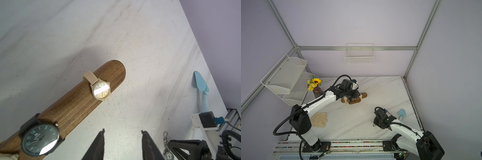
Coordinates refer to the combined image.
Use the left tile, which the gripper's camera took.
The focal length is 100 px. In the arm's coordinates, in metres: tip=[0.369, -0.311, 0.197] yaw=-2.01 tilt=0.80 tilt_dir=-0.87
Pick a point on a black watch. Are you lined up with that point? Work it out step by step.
Black watch: at (39, 140)
Going straight down, the gripper lands at: (97, 118)
Error right in the image ≈ -0.087 m
Error up in the image ≈ -0.014 m
Image right, in the arm's axes = (cos(yaw), sin(yaw)) = (cos(-2.01), sin(-2.01)) = (-0.425, -0.905)
Image up, in the arm's axes = (-sin(yaw), cos(yaw)) = (0.905, -0.425)
Move = error right × image right + error up × image up = -0.087 × (-0.425, -0.905) + (-0.014) × (0.905, -0.425) = (0.024, 0.085) m
Goal = tip + move = (0.369, -0.311) + (0.024, 0.085) = (0.393, -0.226) m
Distance to move = √(0.024² + 0.085²) = 0.088 m
Lined up (within 0.02 m)? 0.088 ≥ 0.02, so no
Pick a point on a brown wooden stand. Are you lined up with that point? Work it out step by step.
Brown wooden stand: at (79, 103)
Going straight down, the gripper lands at: (97, 118)
Error right in the image ≈ -0.043 m
Error up in the image ≈ 0.032 m
Image right, in the arm's axes = (cos(yaw), sin(yaw)) = (cos(-2.01), sin(-2.01)) = (-0.425, -0.905)
Image up, in the arm's axes = (-sin(yaw), cos(yaw)) = (0.905, -0.425)
Move = error right × image right + error up × image up = -0.043 × (-0.425, -0.905) + 0.032 × (0.905, -0.425) = (0.047, 0.025) m
Goal = tip + move = (0.369, -0.311) + (0.047, 0.025) = (0.416, -0.286) m
Distance to move = √(0.047² + 0.025²) = 0.053 m
Lined up (within 0.02 m)? 0.053 ≥ 0.02, so no
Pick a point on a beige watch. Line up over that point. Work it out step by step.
Beige watch: at (102, 91)
Going straight down, the gripper lands at: (97, 118)
Error right in the image ≈ -0.007 m (measured in the arm's xy plane; from this camera angle, the point appears right of the landing spot)
Error up in the image ≈ 0.051 m
Image right, in the arm's axes = (cos(yaw), sin(yaw)) = (cos(-2.01), sin(-2.01)) = (-0.425, -0.905)
Image up, in the arm's axes = (-sin(yaw), cos(yaw)) = (0.905, -0.425)
Move = error right × image right + error up × image up = -0.007 × (-0.425, -0.905) + 0.051 × (0.905, -0.425) = (0.049, -0.015) m
Goal = tip + move = (0.369, -0.311) + (0.049, -0.015) = (0.418, -0.326) m
Distance to move = √(0.049² + (-0.015)²) = 0.051 m
Lined up to begin with (within 0.02 m)? 0.051 ≥ 0.02, so no
